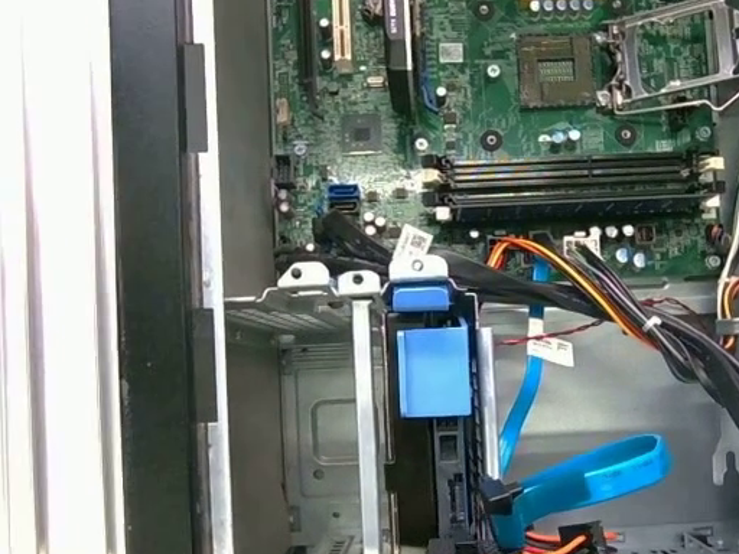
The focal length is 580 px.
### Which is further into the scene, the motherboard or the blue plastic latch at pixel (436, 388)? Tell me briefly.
The more distant is the motherboard.

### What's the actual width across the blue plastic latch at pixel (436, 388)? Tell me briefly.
Around 2 cm across.

